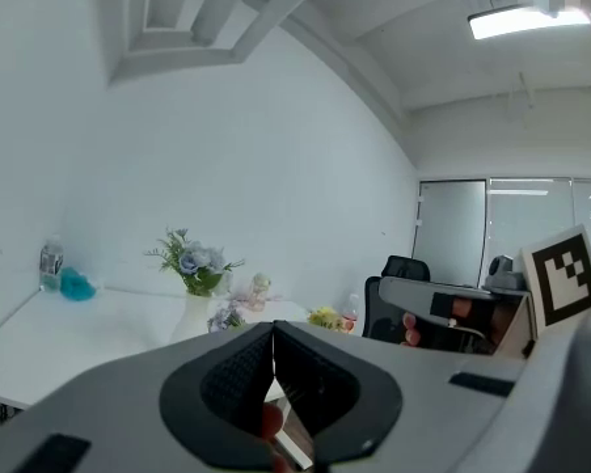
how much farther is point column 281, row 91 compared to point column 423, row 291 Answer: about 84.6 centimeters
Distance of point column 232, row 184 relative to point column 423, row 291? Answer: about 89.3 centimeters
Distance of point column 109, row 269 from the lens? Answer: about 58.1 centimeters
